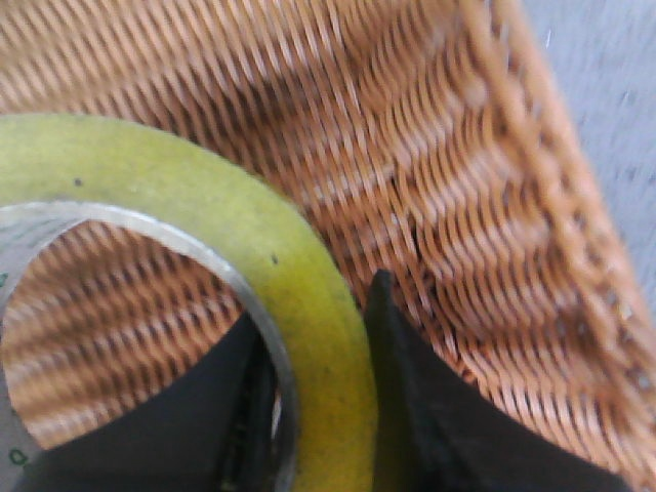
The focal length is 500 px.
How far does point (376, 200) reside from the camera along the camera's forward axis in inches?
7.34

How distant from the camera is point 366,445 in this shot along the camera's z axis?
0.316 ft

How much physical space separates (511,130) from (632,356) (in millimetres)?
65

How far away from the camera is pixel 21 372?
19.3 cm

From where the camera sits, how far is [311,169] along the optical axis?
0.189m

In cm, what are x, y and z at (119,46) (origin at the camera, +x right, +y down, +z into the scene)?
(-8.2, -6.9, 19.8)

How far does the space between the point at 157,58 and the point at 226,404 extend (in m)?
0.164

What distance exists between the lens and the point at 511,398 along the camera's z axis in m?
0.166

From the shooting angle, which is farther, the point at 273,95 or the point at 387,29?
the point at 273,95

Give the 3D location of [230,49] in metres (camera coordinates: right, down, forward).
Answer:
(-0.038, -0.067, 0.195)

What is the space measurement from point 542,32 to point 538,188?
100mm

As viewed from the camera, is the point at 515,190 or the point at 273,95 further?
the point at 273,95

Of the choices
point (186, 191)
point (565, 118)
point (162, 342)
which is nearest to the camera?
point (186, 191)

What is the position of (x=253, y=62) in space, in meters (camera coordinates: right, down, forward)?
(-0.029, -0.062, 0.194)

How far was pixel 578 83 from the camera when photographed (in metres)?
0.198

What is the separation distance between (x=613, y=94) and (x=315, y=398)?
0.572 feet

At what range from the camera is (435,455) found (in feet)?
0.208

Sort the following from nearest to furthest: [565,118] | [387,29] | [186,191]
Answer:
1. [186,191]
2. [565,118]
3. [387,29]

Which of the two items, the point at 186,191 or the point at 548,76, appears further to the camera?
the point at 548,76

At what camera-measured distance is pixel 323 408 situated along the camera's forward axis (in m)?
0.094

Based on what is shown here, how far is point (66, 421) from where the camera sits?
19.1 centimetres

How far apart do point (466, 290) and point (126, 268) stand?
126 mm

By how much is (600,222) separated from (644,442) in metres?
0.057
